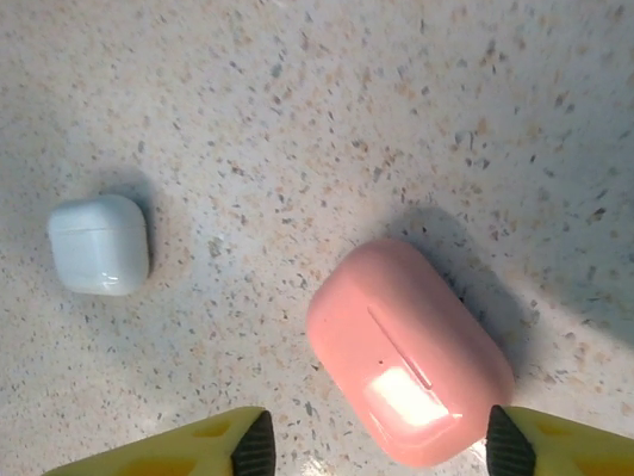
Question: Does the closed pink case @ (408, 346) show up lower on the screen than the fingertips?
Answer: No.

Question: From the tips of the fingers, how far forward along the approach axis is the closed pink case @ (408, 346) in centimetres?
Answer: 2.6 centimetres ahead.

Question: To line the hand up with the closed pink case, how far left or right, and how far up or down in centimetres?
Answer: Approximately 0.7 centimetres right and 0.1 centimetres up.

